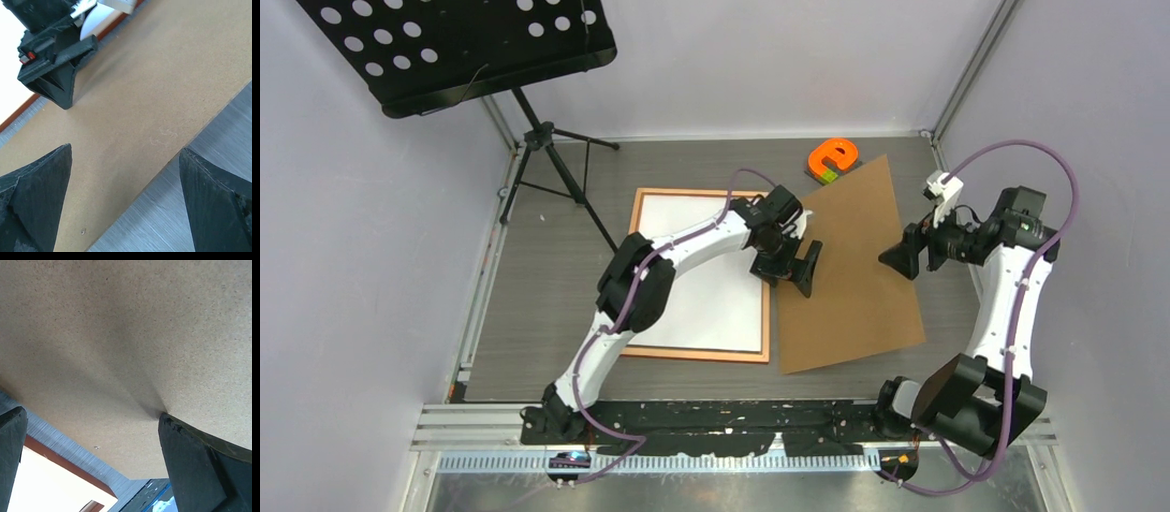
How far is the board located at (137, 323) displaced sideways from the gripper fingers?
A) 21 millimetres to the right
B) 21 millimetres to the left
-> A)
